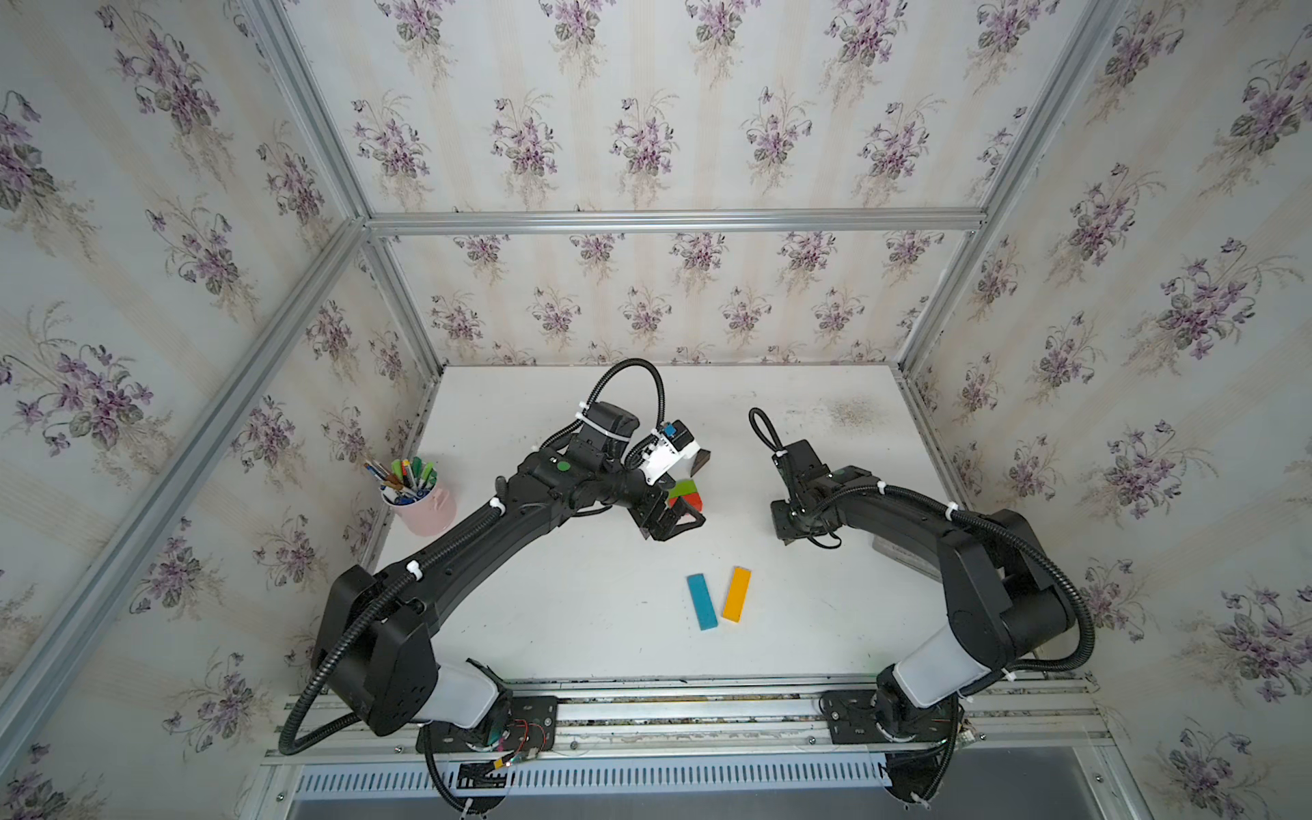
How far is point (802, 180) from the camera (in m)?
0.943
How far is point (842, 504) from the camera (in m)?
0.644
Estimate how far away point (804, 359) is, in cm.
126.9
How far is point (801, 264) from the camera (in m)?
1.072
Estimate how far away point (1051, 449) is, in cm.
85.5
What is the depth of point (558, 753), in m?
0.727
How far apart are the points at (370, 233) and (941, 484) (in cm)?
123.3
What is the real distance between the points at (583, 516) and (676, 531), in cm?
13.0
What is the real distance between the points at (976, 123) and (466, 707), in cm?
118.2
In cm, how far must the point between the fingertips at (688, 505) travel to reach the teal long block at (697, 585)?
19.6
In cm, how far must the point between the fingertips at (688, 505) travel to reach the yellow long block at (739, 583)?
22.6
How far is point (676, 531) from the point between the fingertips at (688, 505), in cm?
7.8
